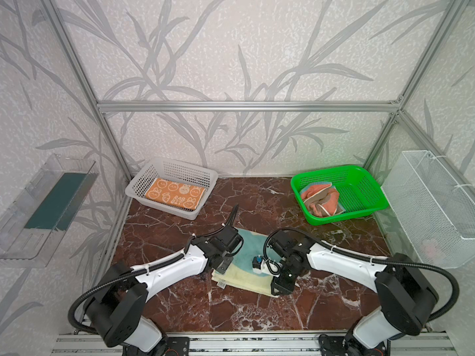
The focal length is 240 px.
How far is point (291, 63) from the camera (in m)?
0.870
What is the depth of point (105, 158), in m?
1.073
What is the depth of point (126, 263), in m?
0.942
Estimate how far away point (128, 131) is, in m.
1.075
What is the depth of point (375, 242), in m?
1.008
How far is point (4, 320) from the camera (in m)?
0.605
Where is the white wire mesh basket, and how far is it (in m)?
(421, 187), 0.717 m
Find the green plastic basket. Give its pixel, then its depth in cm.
(360, 194), 115.9 cm
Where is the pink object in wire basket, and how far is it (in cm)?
(428, 246), 75.5 cm
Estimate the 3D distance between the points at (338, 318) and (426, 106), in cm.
80.6
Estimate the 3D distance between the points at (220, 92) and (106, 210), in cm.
70.8
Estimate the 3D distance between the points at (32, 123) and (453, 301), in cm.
108.6
